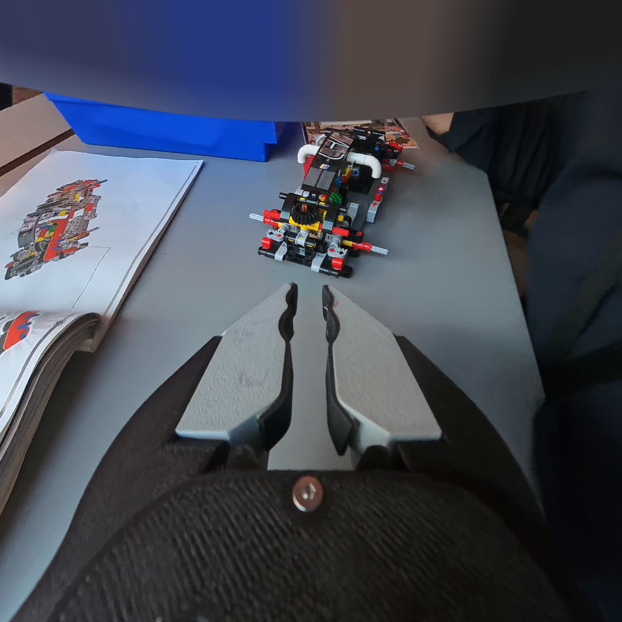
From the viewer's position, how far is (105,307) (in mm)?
205

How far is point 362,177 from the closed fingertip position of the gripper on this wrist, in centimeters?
20.8

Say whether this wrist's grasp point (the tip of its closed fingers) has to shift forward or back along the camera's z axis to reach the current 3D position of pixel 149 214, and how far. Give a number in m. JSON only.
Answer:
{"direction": "forward", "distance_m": 0.121}

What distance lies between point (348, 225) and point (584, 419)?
7.98 inches

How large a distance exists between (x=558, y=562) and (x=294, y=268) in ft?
0.712

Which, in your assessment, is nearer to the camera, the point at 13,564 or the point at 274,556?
the point at 274,556

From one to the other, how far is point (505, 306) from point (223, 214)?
282mm

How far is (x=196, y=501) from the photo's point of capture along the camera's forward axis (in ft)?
0.159

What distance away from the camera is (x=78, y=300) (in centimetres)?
20.8

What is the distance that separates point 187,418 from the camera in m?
0.067

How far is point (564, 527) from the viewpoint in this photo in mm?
134

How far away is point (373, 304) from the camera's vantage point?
21.5 cm

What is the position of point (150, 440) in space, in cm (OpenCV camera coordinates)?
(-3.8, 3.1, 6.2)

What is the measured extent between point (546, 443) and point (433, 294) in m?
0.120

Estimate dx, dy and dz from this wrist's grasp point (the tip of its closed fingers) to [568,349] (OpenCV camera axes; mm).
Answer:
(169, 40, 19)

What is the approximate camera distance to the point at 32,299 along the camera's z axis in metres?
0.207

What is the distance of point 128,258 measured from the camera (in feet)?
0.769

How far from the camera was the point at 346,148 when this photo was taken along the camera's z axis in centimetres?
22.1

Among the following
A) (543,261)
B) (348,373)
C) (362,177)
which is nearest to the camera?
(348,373)

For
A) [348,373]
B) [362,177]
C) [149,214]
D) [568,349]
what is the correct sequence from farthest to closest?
[362,177]
[149,214]
[568,349]
[348,373]

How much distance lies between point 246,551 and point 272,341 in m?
0.057

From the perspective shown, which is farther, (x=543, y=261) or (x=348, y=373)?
(x=543, y=261)

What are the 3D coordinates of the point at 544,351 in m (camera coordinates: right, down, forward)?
(0.171, 0.030, 0.191)

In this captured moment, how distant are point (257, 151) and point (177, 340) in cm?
26.6

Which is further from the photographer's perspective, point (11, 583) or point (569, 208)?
point (569, 208)

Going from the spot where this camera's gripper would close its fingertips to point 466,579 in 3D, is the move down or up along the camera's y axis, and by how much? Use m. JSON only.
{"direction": "down", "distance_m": 0.056}

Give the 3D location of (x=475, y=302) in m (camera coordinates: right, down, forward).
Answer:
(0.137, -0.007, 0.218)
